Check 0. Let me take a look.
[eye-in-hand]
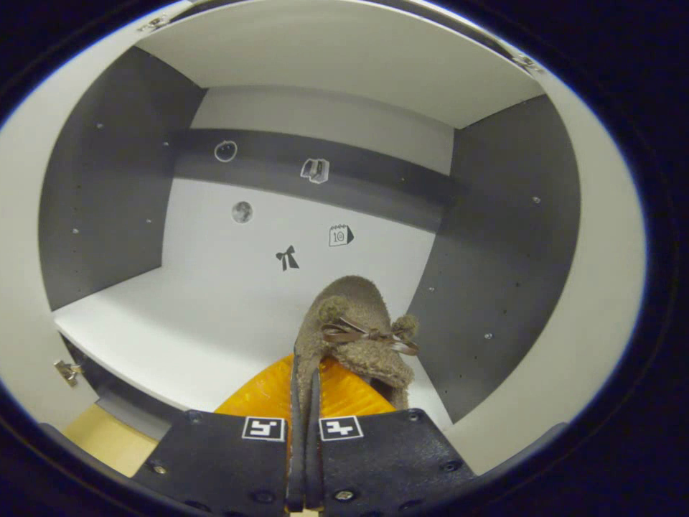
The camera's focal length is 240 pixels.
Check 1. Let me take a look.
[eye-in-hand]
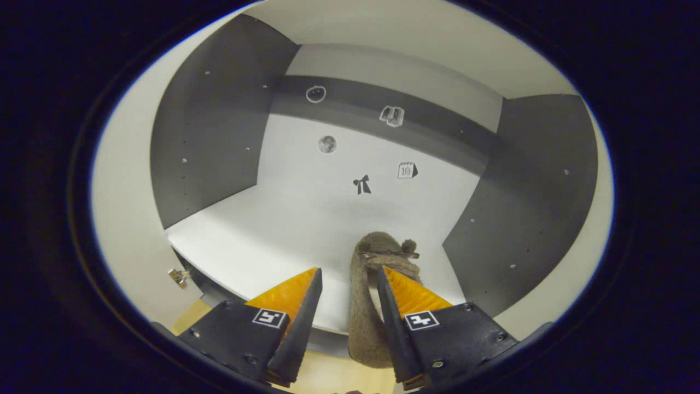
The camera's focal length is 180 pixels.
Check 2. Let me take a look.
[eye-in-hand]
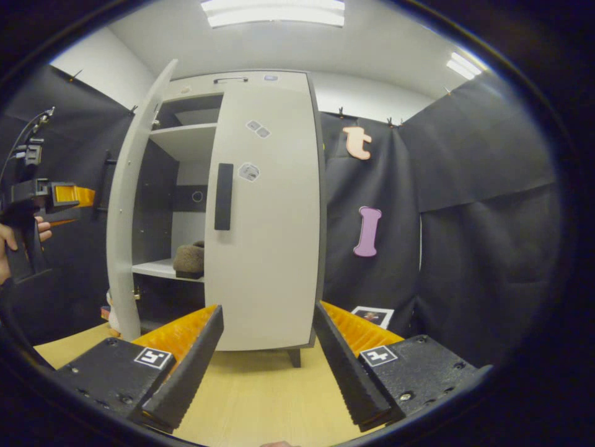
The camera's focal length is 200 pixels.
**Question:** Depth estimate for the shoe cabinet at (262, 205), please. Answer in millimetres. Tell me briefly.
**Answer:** Roughly 398 millimetres.

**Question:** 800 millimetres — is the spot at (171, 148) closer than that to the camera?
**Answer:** Yes.

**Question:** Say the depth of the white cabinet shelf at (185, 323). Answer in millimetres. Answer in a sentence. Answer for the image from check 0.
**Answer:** That's 229 millimetres.

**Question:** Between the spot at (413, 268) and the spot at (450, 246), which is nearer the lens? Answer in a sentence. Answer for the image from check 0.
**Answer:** The closer one is the spot at (450, 246).

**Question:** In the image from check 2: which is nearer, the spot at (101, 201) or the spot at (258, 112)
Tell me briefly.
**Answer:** The spot at (258, 112), it seems.

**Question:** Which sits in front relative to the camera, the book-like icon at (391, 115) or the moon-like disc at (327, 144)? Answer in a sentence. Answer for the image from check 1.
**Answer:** The book-like icon is the nearer one.

